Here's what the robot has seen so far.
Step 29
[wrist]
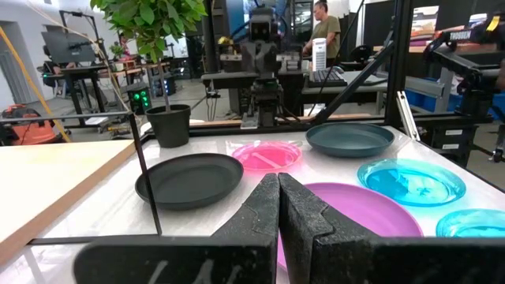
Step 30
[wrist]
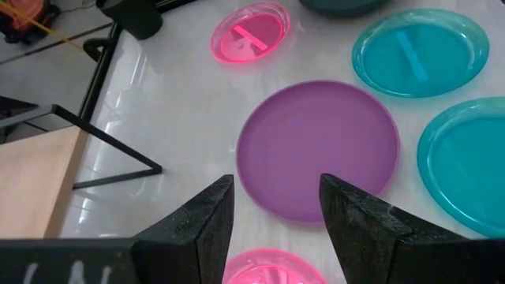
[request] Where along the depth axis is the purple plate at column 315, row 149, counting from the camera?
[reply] approximately 33.2 cm
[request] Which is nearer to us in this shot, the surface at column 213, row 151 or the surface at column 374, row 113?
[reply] the surface at column 374, row 113
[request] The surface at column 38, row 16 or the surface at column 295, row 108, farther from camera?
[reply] the surface at column 38, row 16
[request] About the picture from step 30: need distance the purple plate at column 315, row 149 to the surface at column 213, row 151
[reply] approximately 15.2 cm
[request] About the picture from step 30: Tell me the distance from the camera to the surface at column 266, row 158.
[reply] approximately 34.7 cm
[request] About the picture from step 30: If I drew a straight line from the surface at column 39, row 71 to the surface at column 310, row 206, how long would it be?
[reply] approximately 316.7 cm
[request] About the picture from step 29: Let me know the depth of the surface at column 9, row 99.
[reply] approximately 416.9 cm
